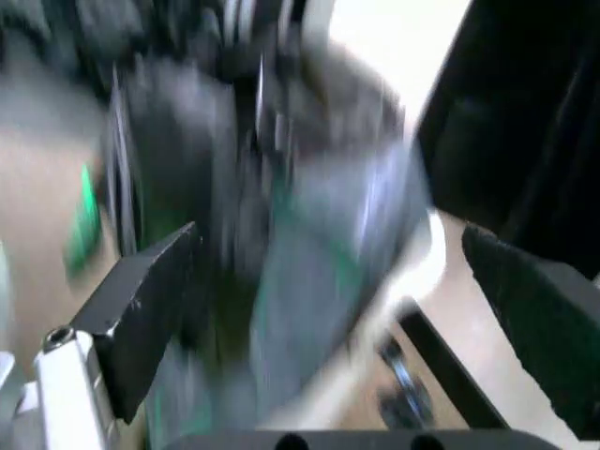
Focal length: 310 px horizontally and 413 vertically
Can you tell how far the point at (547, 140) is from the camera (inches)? about 13.5 in
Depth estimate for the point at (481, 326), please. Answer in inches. about 19.0 in
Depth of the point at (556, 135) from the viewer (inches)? about 13.1 in
